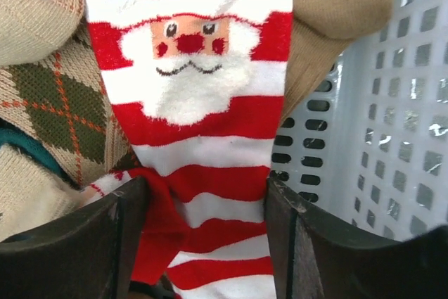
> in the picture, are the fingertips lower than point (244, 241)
no
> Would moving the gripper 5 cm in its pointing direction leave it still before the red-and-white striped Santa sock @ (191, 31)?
no
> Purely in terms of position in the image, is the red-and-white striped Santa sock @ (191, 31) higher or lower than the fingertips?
higher
